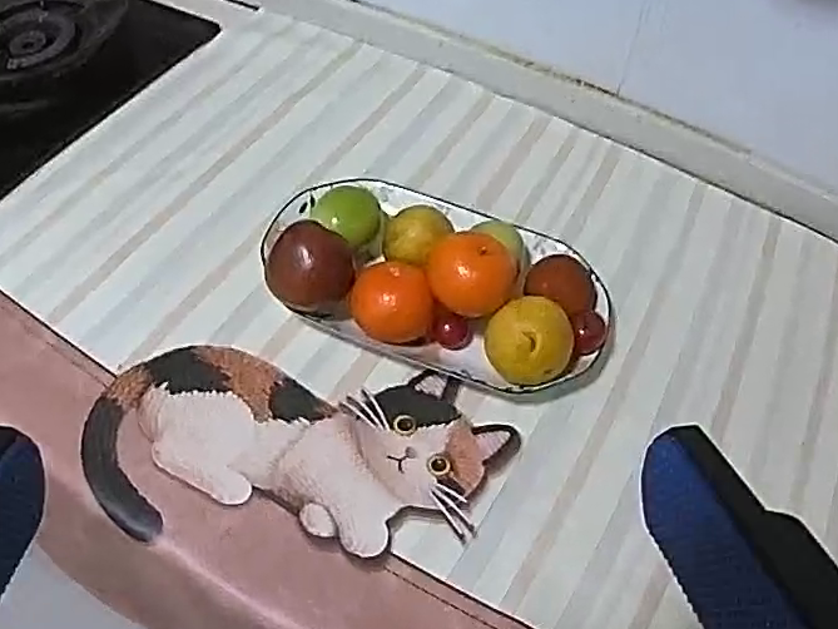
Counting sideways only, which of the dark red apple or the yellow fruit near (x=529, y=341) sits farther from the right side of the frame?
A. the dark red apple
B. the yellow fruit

A.

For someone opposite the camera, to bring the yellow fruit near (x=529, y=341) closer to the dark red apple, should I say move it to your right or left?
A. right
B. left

A.

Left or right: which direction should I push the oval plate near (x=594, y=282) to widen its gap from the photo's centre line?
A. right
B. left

A.

